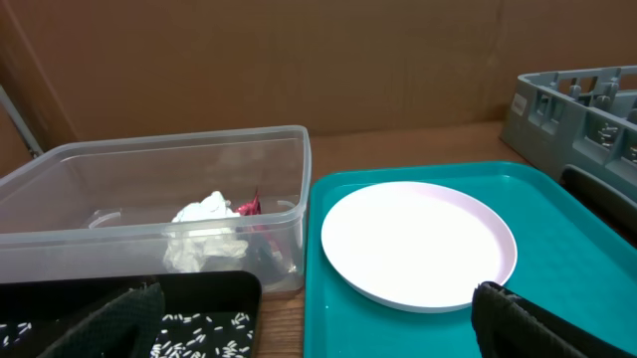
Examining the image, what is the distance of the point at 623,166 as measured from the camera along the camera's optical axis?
1.100ft

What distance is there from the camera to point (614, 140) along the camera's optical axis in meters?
0.347

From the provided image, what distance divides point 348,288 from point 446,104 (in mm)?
436

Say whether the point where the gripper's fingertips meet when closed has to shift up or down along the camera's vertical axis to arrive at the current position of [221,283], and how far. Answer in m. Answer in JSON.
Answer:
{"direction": "down", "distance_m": 0.053}

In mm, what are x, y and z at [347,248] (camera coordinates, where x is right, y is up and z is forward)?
(29, -70, 332)

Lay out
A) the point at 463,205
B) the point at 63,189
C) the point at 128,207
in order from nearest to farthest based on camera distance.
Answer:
the point at 463,205 → the point at 63,189 → the point at 128,207

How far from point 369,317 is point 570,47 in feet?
1.939

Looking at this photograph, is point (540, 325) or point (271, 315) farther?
point (271, 315)

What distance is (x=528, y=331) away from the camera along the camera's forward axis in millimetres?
71

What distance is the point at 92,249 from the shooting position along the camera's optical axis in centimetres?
25.3

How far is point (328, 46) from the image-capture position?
0.542 meters

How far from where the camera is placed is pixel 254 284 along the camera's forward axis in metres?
0.267

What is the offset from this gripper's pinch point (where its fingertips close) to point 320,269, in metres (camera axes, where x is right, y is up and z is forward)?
(0.002, -0.054, 0.222)

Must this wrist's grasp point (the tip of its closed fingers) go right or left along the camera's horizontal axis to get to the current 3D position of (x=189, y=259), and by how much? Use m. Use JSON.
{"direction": "left", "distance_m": 0.105}

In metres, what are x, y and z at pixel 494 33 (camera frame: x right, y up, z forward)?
(0.291, 0.246, 0.534)

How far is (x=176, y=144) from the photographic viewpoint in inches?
15.83

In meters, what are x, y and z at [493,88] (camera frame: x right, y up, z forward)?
(0.315, 0.168, 0.583)

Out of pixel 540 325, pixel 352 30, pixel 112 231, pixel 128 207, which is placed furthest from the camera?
pixel 352 30

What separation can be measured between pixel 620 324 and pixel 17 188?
0.568m

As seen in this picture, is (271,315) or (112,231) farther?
(271,315)

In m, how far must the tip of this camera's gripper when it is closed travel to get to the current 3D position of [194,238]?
0.179

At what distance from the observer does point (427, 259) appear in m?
0.317

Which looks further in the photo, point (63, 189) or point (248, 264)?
point (63, 189)

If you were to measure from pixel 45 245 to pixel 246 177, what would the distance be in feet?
0.723

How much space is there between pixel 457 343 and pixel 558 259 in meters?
0.148

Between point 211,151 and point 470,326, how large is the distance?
0.335 metres

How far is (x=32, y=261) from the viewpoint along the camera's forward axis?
26.1 centimetres
